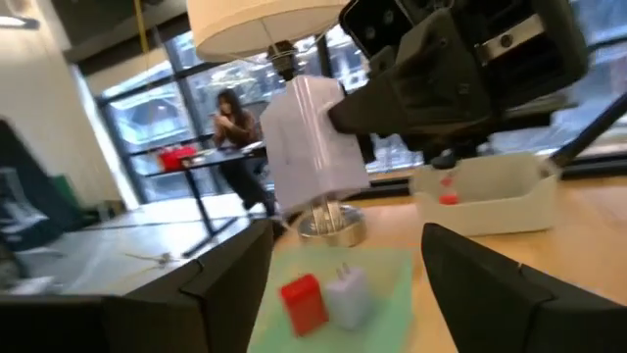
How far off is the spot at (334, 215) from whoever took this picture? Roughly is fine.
57cm from the camera.
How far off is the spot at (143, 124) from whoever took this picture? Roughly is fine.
404cm from the camera.
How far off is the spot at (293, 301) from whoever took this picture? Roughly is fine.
37cm from the camera.
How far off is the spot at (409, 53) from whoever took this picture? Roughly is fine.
16cm from the camera.
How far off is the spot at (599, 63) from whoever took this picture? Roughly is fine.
260cm from the camera.
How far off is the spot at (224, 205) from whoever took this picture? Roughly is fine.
381cm from the camera.
